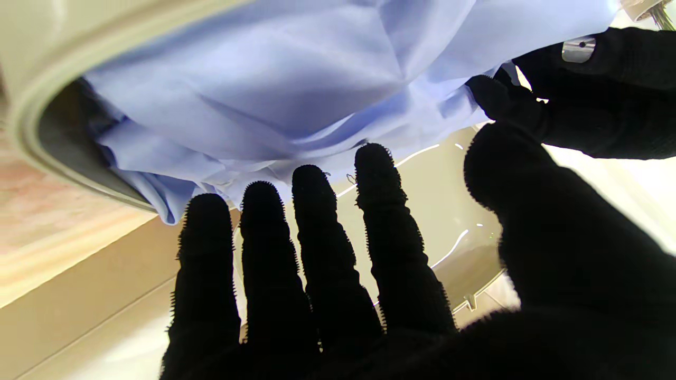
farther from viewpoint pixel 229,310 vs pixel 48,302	Pixel 48,302.
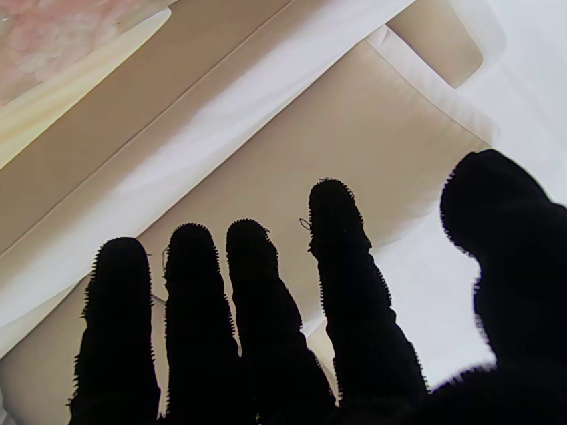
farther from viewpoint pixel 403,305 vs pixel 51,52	Pixel 403,305.
